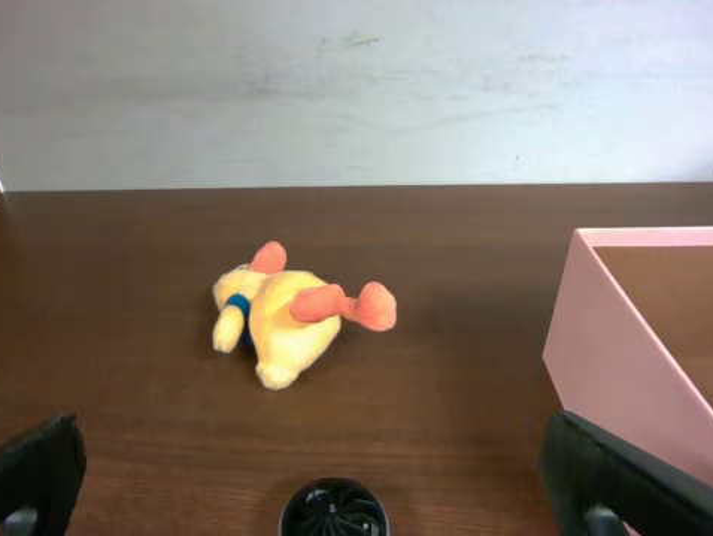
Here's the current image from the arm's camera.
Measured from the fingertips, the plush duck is 225 mm away.
